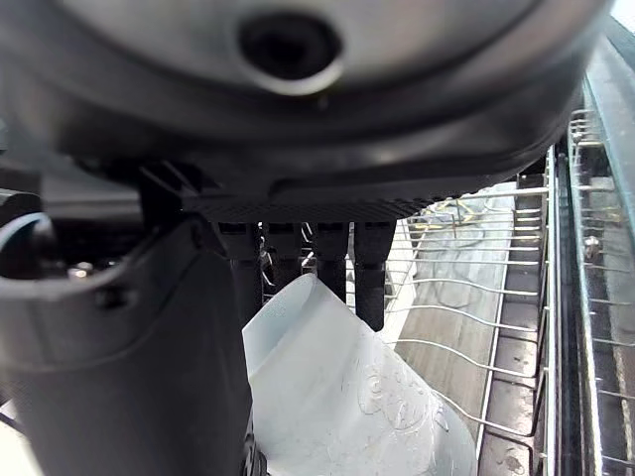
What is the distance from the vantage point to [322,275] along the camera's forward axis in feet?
0.511

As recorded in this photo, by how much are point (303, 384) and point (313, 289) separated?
0.033 metres

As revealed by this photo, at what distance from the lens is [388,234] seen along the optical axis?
0.132m

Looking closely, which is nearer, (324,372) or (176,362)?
(176,362)

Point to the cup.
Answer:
[347,407]

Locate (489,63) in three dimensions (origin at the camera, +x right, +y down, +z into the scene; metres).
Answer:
(0.026, -0.028, 0.045)

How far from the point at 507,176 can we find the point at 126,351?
3.09 inches

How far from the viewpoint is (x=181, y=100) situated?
0.046 meters

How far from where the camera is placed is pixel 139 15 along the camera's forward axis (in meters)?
0.038

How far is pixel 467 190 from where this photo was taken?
67 mm

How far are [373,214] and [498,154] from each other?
4.1 centimetres

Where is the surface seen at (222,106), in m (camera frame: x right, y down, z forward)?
(-0.015, -0.022, 0.047)

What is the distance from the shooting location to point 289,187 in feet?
0.208

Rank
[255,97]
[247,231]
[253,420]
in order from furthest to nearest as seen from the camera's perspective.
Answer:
1. [247,231]
2. [253,420]
3. [255,97]

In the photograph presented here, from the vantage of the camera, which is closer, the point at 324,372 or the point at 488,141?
the point at 488,141

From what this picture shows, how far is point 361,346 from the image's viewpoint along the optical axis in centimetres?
10.9

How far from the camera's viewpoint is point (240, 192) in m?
0.063

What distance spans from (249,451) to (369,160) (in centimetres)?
7.9
